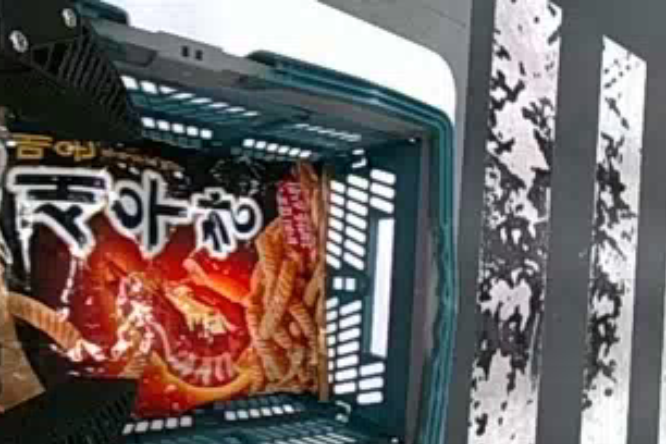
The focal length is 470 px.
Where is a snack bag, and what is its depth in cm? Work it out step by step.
Pixel: (153, 270)
Edge pixels: (145, 417), (158, 145)
Size in pixels = sqrt((158 - 145)**2 + (417 - 145)**2) = 272 px
Actual size ~ 15.5 cm
Depth = focal length * actual size / size in pixels = 470 * 15.5 / 272 = 26.8 cm
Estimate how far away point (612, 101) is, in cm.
211.2
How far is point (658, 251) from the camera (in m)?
2.369
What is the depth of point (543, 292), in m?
1.848
